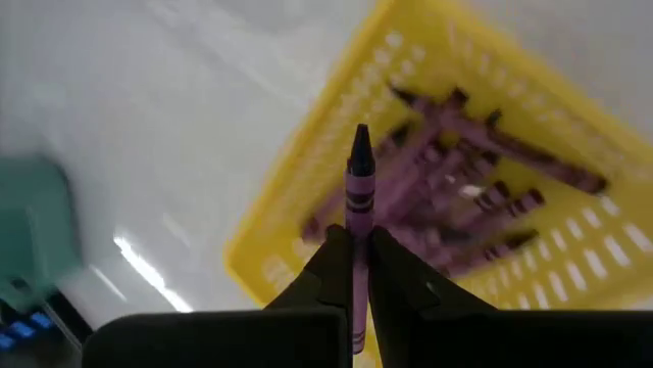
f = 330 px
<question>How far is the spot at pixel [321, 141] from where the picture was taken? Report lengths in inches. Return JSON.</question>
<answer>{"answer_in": 5.6}</answer>
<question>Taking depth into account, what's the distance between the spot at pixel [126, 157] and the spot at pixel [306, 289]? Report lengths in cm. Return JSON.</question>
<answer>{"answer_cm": 27.2}</answer>
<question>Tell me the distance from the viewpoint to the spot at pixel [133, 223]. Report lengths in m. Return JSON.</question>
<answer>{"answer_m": 0.295}</answer>
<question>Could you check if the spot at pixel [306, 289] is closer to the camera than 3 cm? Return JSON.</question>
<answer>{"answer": false}</answer>
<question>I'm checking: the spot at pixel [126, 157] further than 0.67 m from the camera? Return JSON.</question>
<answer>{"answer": false}</answer>
